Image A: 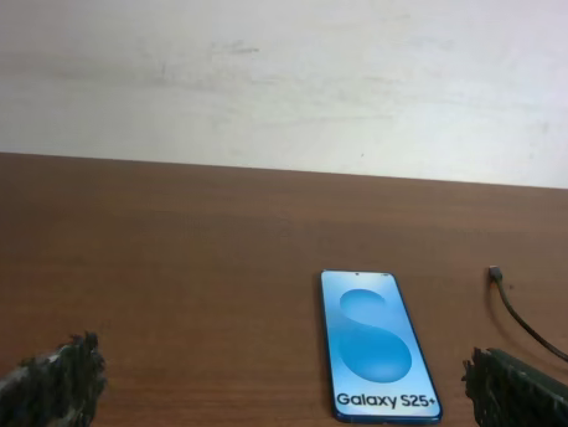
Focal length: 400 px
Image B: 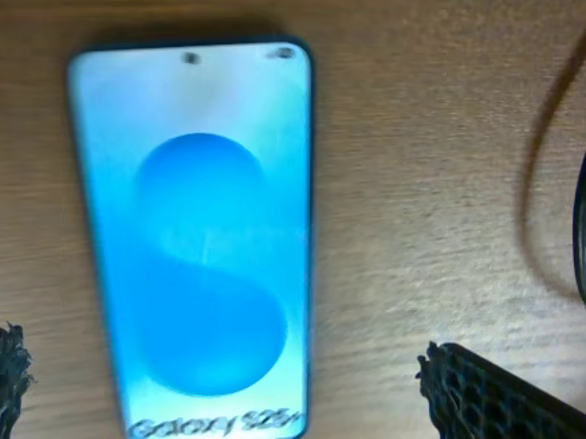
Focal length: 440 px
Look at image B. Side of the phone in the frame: left.
